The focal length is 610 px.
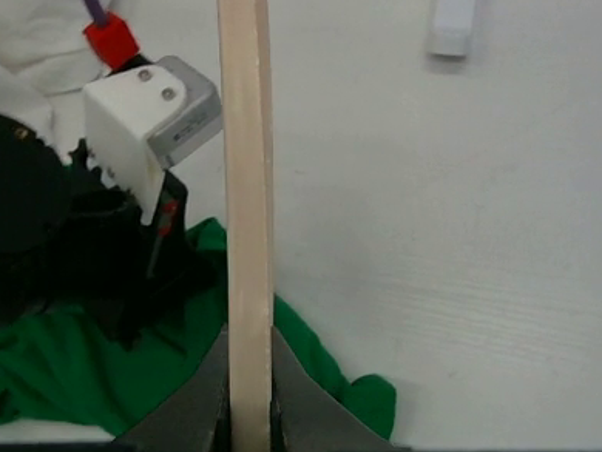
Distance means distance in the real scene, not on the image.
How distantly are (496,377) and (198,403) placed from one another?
0.345 metres

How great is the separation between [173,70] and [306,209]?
196 millimetres

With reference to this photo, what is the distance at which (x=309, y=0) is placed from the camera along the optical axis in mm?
514

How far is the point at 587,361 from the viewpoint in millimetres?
396

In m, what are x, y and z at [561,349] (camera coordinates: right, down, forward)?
(0.168, 0.080, 0.401)

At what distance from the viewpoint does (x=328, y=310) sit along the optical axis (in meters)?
0.432

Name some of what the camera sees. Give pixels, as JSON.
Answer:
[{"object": "light tan curved wooden hanger", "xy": [244, 102]}]

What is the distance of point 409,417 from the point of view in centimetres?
40.2

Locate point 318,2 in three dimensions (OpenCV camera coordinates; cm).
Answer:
(1.4, -18.5, 51.3)

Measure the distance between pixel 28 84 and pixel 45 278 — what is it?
1.076 ft

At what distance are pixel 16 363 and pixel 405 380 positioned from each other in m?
0.267

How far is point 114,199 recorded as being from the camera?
281 mm

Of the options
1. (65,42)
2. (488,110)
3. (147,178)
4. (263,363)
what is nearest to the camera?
(263,363)

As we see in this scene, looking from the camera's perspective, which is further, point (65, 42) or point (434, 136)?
point (65, 42)

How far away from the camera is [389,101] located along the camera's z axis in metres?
0.474

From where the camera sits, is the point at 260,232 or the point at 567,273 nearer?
the point at 260,232

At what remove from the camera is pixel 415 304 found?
424mm

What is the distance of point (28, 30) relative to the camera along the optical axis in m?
0.499
